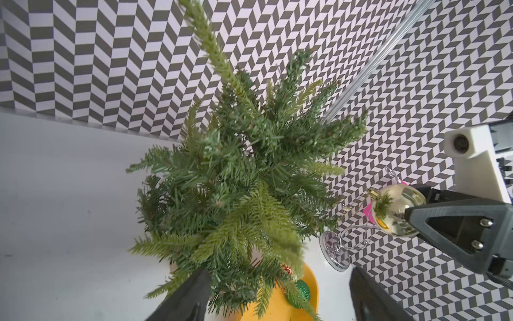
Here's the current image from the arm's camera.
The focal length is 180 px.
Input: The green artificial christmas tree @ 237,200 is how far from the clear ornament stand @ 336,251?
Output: 637 millimeters
